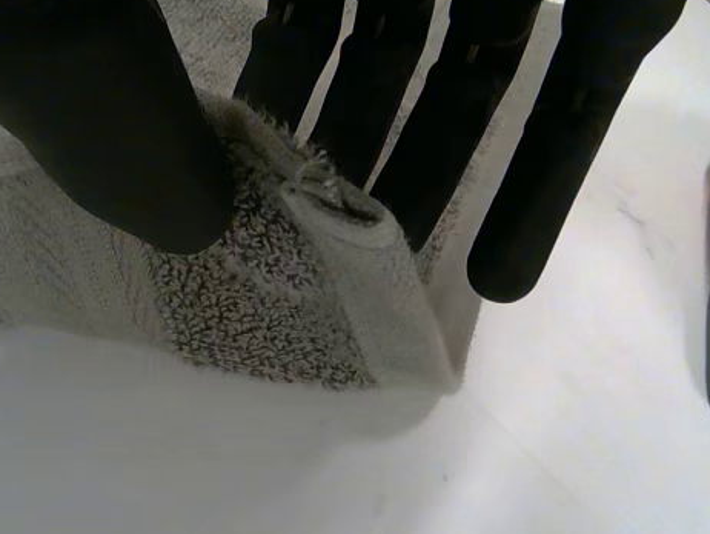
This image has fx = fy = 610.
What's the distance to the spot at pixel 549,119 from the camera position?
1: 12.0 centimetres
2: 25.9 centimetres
1
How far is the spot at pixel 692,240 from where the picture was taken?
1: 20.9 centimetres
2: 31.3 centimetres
2
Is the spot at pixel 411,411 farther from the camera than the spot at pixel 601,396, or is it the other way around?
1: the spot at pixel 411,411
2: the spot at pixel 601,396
2
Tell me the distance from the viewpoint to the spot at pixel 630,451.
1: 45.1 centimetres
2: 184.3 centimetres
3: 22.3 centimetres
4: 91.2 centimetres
3
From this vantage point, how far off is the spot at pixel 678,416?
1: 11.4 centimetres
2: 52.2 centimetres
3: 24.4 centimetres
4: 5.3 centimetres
3
